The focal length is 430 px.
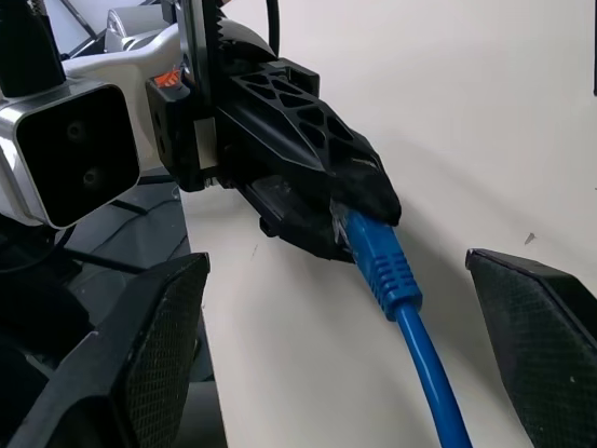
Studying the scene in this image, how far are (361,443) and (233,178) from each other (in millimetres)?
117

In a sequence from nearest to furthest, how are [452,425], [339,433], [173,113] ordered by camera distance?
1. [452,425]
2. [173,113]
3. [339,433]

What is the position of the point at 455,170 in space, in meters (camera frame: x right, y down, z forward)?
(0.086, -0.030, 0.235)

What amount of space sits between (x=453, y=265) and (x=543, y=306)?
13.3 centimetres

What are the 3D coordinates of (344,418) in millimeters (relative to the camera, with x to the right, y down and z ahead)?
(20, 82, 178)

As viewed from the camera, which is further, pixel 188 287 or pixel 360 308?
pixel 360 308

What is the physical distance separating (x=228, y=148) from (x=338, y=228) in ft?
0.196

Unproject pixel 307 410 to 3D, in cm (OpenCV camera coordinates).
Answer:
(0.4, 8.3, 18.8)

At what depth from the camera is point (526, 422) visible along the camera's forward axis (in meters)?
0.077

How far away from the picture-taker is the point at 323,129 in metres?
0.121

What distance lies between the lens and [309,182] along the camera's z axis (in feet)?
0.391

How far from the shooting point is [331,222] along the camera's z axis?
0.411 ft

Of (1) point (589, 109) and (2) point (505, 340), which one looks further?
(1) point (589, 109)

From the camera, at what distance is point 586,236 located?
0.181 m

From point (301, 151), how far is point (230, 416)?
0.145 meters

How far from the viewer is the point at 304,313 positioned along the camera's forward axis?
0.222 meters

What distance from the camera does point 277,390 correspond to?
20.1 centimetres

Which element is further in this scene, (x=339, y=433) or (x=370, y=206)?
(x=339, y=433)

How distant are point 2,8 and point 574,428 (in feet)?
0.594

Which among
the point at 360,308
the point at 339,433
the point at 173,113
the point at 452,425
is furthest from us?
the point at 360,308

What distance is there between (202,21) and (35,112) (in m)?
0.060

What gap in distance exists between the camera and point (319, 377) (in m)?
0.195

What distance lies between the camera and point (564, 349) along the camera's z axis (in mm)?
66
